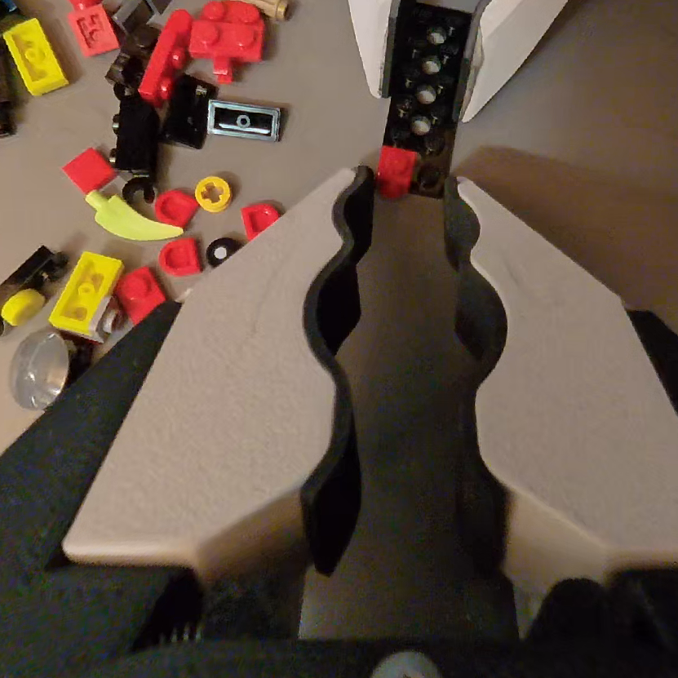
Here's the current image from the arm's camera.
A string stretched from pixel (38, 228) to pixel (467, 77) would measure 99 mm.
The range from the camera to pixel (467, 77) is 134 mm.
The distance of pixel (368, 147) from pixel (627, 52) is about 73 mm.
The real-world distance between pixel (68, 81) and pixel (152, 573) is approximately 124 mm.
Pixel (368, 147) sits 151 mm from the camera.
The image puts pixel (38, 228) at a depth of 150 mm.
